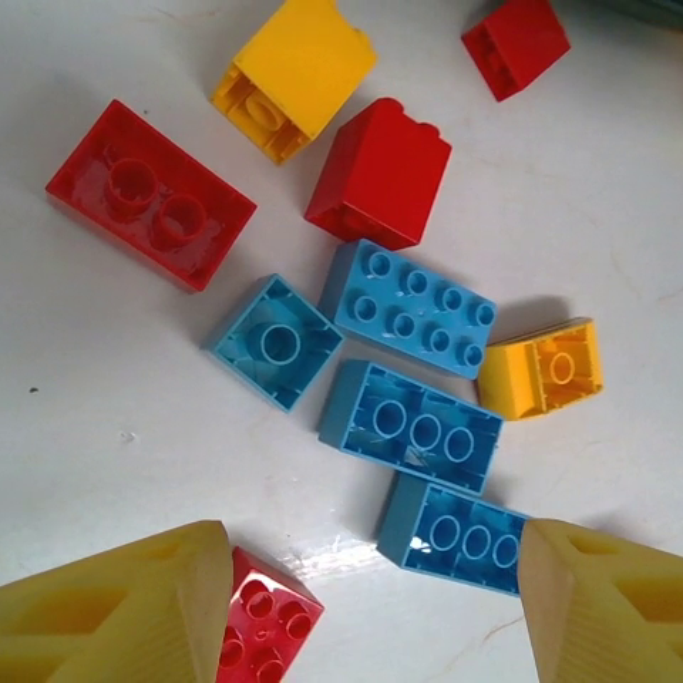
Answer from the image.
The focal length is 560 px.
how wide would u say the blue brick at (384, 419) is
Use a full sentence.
From the image, the width of the blue brick at (384, 419) is estimated at 0.031 m.

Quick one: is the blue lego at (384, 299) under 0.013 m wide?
No

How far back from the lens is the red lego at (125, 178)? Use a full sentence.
The scene depth at the red lego at (125, 178) is 0.158 m.

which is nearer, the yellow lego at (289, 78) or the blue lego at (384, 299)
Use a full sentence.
Weighing the yellow lego at (289, 78) against the blue lego at (384, 299) for camera distance, the nearer is the yellow lego.

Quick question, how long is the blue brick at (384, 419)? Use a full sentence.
Taking its longest dimension, the blue brick at (384, 419) measures about 0.067 m.

